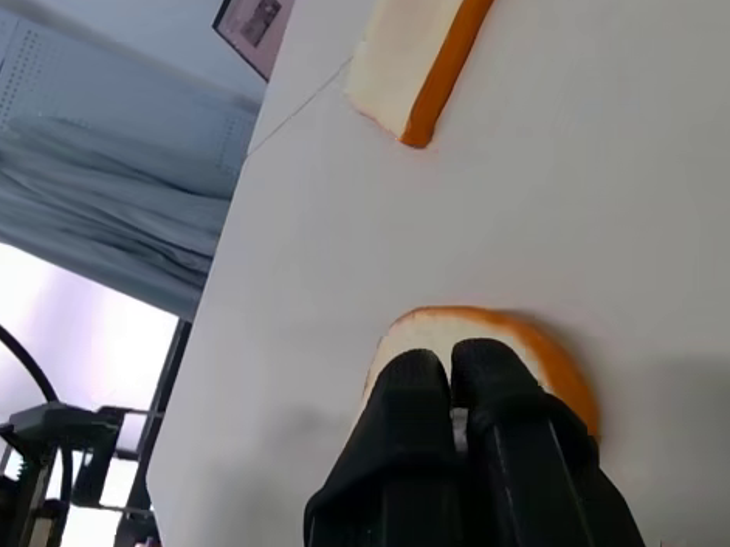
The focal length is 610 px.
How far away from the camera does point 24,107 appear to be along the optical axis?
128.4 centimetres

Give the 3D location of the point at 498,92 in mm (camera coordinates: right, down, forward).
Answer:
(48, -65, 223)

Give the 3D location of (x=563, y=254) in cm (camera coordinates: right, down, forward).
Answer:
(5.3, -0.5, 16.1)

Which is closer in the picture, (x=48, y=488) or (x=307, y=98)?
(x=48, y=488)

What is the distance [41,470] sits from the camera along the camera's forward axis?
0.264 metres

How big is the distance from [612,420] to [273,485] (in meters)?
0.211

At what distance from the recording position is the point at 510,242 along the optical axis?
18.6 cm

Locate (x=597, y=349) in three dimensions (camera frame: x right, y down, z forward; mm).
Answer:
(54, 18, 139)

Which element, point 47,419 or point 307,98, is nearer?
point 47,419

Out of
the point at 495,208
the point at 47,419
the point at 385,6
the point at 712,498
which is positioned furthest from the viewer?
the point at 385,6

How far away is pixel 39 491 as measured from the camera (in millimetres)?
259

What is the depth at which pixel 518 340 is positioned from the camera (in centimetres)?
14.6

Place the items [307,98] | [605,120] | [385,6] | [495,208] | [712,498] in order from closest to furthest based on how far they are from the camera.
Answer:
[712,498] < [605,120] < [495,208] < [385,6] < [307,98]

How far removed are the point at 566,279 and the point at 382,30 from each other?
0.677 feet

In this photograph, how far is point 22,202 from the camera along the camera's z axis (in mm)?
1260

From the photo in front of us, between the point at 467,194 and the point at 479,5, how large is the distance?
0.084m

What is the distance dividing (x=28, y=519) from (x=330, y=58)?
36.3 centimetres

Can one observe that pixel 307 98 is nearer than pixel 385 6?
No

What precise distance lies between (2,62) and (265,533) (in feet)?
4.336

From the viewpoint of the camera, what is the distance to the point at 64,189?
50.39 inches

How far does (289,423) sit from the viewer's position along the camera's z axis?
308 mm

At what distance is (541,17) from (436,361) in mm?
164

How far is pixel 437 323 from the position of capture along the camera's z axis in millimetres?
182
